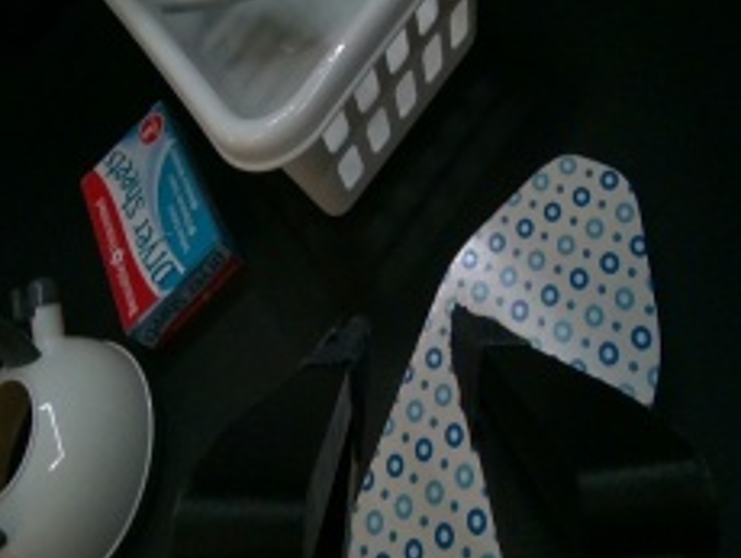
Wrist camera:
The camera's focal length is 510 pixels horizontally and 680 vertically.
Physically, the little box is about 5.1 inches in length.
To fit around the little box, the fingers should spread 3.5 inches.
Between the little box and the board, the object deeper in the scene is the little box.
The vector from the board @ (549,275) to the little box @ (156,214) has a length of 10.8 inches.
